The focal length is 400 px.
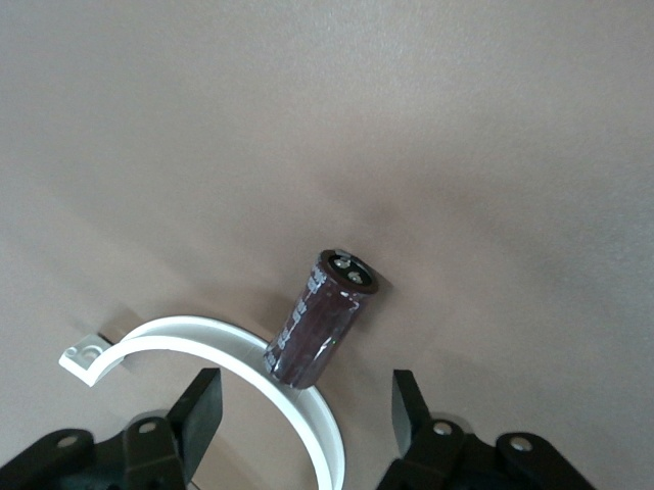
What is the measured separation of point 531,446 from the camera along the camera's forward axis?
0.330 feet

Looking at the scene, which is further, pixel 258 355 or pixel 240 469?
pixel 240 469

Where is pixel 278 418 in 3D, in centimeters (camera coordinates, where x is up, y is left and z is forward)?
(-9.7, 3.0, 22.6)

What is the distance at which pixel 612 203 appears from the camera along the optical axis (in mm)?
147

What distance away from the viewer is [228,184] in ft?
0.623

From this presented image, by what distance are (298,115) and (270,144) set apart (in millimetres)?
19

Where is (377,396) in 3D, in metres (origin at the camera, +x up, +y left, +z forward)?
(-0.076, -0.024, 0.203)

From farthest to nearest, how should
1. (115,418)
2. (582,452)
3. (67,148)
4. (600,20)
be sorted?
(115,418) > (67,148) > (582,452) > (600,20)

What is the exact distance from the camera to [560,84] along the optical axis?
140mm

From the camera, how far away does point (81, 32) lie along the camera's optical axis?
187 mm

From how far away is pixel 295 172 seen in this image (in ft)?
0.585

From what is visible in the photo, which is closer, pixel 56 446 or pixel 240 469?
pixel 56 446

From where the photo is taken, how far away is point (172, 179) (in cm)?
19.8

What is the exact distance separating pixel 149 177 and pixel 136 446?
139 millimetres

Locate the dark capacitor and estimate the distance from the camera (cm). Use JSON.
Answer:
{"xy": [321, 319], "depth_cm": 16.6}

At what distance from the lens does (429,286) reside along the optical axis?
6.98 inches

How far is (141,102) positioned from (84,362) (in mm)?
151

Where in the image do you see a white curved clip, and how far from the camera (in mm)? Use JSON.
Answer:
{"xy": [241, 352], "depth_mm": 198}

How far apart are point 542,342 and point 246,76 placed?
0.173 metres
